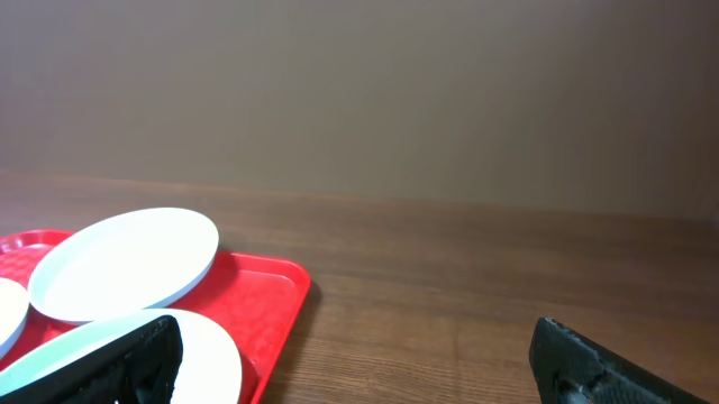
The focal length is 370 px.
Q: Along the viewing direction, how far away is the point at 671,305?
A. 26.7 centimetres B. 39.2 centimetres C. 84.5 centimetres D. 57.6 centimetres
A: B
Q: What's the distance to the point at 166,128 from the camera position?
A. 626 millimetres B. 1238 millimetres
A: A
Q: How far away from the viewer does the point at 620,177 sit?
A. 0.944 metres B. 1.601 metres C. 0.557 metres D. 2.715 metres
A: C
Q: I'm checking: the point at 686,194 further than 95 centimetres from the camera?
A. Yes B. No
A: B
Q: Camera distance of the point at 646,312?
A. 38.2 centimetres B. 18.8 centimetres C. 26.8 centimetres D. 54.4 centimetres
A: A
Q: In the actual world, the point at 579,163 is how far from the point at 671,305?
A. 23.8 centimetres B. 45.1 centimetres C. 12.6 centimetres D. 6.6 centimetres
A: A
